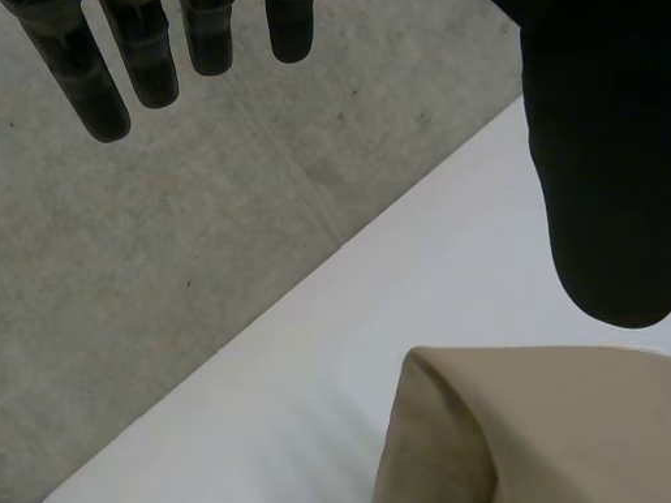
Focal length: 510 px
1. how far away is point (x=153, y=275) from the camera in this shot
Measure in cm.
64.5cm
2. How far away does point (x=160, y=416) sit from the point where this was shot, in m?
0.635m
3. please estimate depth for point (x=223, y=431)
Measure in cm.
53.4cm
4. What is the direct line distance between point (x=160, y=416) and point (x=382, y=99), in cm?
52.8cm
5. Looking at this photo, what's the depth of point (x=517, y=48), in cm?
83.1cm
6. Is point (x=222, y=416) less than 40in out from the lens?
yes
